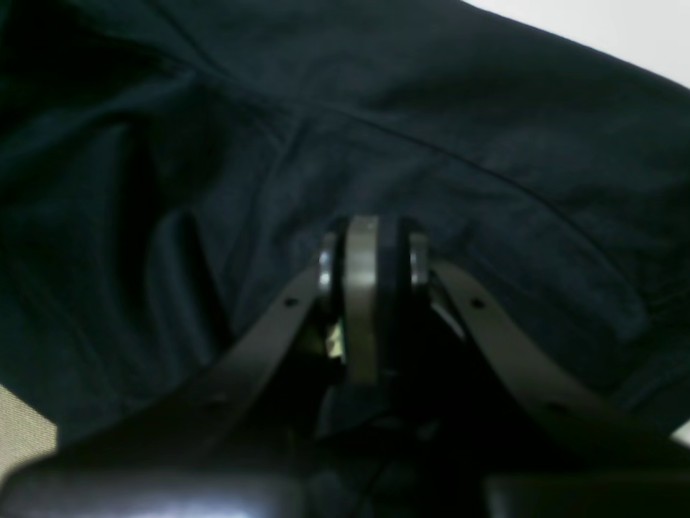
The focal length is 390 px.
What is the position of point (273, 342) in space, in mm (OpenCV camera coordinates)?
(-13, 15, 73)

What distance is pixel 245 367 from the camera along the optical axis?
0.220 feet

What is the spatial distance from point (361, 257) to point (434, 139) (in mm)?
94

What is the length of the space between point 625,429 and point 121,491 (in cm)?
5.9

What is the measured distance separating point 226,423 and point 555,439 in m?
0.043

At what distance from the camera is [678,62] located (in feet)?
0.553

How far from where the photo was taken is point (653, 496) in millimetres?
33

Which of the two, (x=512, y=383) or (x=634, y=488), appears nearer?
(x=634, y=488)

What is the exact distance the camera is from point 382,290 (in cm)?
9.4

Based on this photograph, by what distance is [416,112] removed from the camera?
0.549 ft

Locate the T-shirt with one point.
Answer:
[495, 143]

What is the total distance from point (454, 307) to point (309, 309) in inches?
1.22

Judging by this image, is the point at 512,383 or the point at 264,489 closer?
the point at 264,489

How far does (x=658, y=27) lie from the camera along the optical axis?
170 mm

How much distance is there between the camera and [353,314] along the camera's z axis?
9.5cm

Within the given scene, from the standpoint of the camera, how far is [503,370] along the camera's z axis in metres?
0.062

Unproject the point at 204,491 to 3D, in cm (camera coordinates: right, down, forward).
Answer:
(-1.3, 2.1, 3.7)
